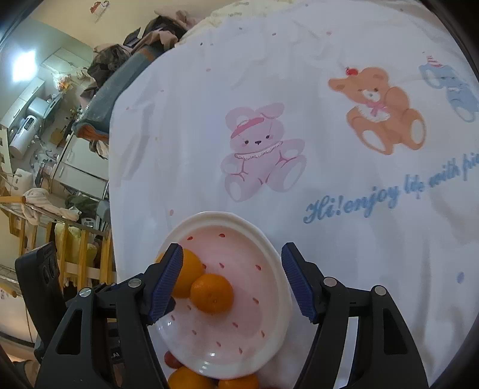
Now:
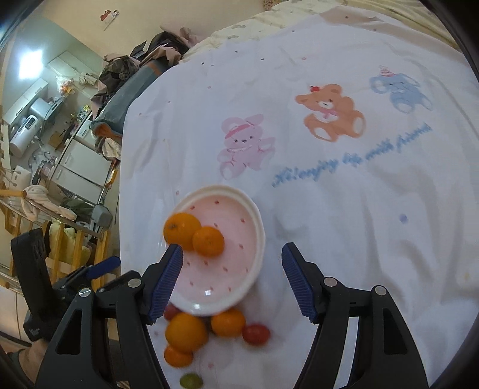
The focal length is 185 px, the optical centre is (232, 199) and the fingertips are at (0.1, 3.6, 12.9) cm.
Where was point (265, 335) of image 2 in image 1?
out of view
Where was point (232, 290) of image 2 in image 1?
[243, 353]
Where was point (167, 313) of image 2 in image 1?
[168, 360]
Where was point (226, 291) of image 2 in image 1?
[236, 353]
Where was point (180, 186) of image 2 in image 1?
[175, 204]
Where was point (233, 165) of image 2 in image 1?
[243, 179]
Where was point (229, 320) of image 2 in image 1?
[239, 385]
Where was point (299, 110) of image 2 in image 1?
[337, 100]
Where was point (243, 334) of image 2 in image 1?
out of view
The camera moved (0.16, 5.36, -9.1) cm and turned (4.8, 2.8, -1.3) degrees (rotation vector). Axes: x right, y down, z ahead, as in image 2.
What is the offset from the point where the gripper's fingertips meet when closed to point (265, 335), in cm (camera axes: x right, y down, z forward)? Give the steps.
Same point in image 1: out of view, so can't triangulate
Depth by eye ≈ 16.6 cm
Right of the camera ≈ 3.8 cm
Down from the camera ≈ 15.4 cm
Offset = (right, down, depth) - fingertips = (3.8, 15.4, 16.6) - (0.1, 3.6, 12.9) = (3.7, 11.8, 3.7) cm
Between the fingers? no
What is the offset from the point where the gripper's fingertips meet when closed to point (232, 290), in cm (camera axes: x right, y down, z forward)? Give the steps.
Same point in image 1: (243, 353)
Lens distortion: too large to triangulate
Depth by eye ≈ 22.0 cm
Right of the camera ≈ 0.0 cm
Down from the camera ≈ 11.8 cm
Offset = (right, down, depth) - fingertips = (0.0, 11.8, 22.0) - (0.1, 3.6, 12.9) = (-0.1, 8.2, 9.1) cm
Between the fingers? no
